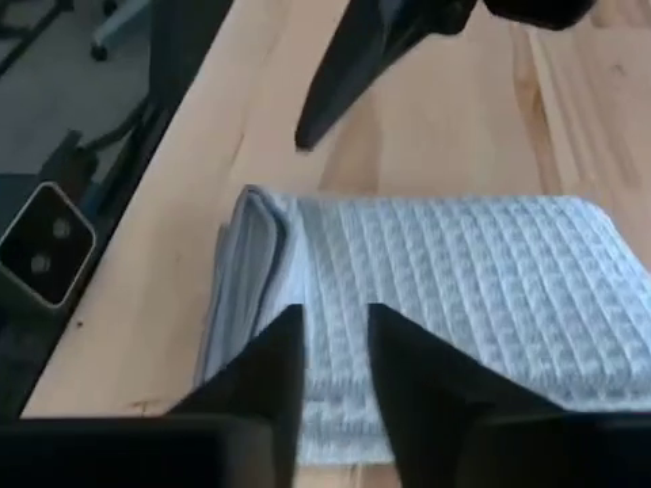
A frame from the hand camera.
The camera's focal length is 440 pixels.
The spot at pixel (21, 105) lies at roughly 169.7 cm from the camera.
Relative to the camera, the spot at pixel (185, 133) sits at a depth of 26.3 cm.
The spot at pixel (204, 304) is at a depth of 19.4 cm.
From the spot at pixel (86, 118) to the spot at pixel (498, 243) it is 181.9 cm.
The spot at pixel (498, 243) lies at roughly 16.3 cm from the camera.
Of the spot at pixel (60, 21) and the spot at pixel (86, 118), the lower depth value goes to the spot at pixel (86, 118).
